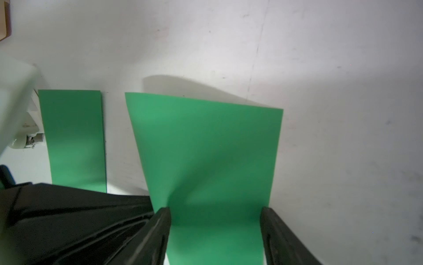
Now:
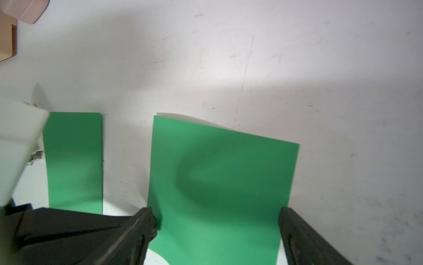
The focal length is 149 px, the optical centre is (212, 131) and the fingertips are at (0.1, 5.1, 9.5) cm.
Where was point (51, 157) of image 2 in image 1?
[51, 138]
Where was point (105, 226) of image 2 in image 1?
[108, 204]
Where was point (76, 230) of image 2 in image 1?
[76, 207]
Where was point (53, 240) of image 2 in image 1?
[51, 215]
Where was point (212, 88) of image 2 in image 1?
[222, 54]
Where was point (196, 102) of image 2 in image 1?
[204, 72]
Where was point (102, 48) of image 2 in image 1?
[99, 20]
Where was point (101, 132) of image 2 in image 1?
[102, 111]
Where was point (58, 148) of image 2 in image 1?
[58, 128]
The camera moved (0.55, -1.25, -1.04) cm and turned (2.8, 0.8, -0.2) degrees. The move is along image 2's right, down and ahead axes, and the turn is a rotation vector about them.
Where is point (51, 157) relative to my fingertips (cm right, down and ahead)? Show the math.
In image 1: (51, 138)
Lens distortion: small, but non-square pixels can throw off triangulation
Depth ≈ 15.5 cm
Right of the camera ≈ -16.9 cm
Down from the camera ≈ 2.5 cm
Offset = (right, down, depth) - fingertips = (-16.9, 2.5, 15.5) - (0.1, 5.1, 9.5) = (-17.0, -2.6, 6.0) cm
Would closing now pinch that exact spot? no
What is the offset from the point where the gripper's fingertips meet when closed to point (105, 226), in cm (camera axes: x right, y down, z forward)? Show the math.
In image 1: (108, 204)
Lens distortion: small, but non-square pixels can throw off triangulation
Depth ≈ 10.9 cm
Right of the camera ≈ -7.9 cm
Down from the camera ≈ 6.5 cm
Offset = (right, down, depth) - fingertips = (-7.9, 6.5, 10.9) - (0.1, 5.1, 9.5) = (-8.0, 1.4, 1.4) cm
Would closing now pinch that exact spot? no
